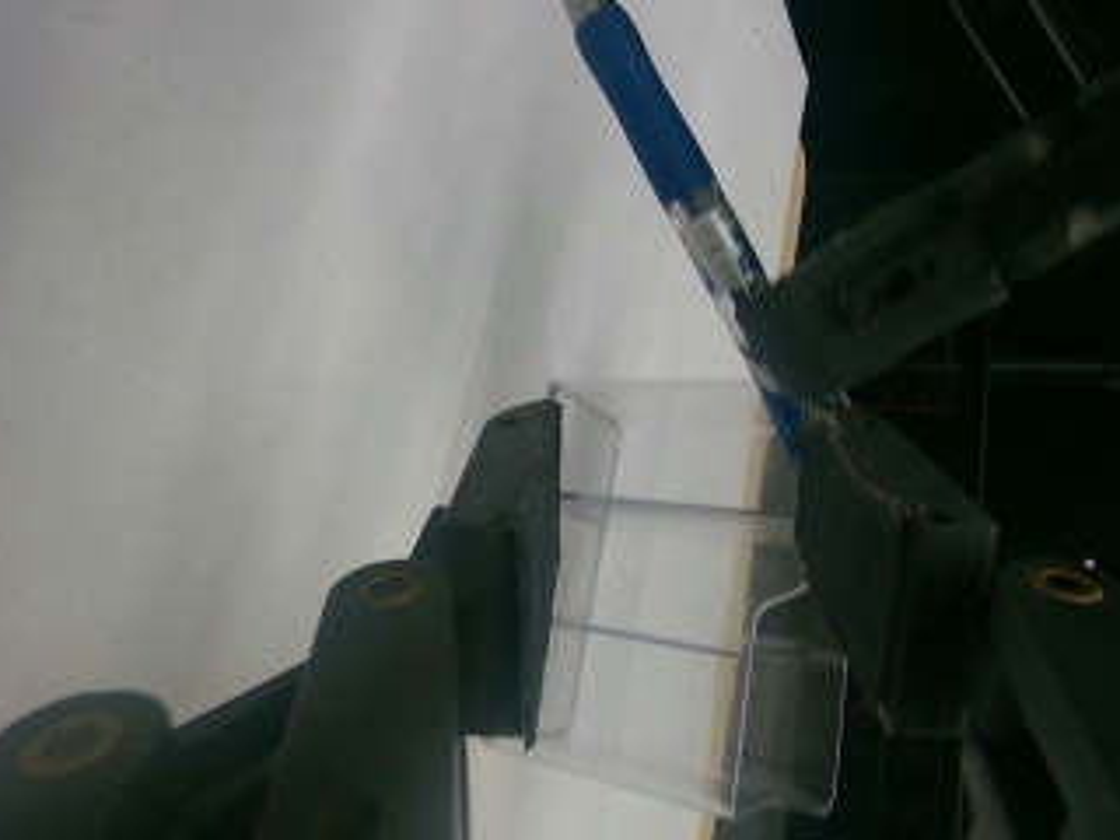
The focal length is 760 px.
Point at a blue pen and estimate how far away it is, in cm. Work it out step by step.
Location: (670, 159)
Edge pixels: (676, 228), (726, 202)
Apparent span = √((726 - 676)² + (228 - 202)²) = 56 px
Actual span ≈ 1.1 cm
Depth = focal length × actual span / apparent span = 760 × 1.1 / 56 = 14.9 cm
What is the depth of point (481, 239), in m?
0.239
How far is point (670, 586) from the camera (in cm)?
22.9
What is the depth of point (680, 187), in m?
0.143
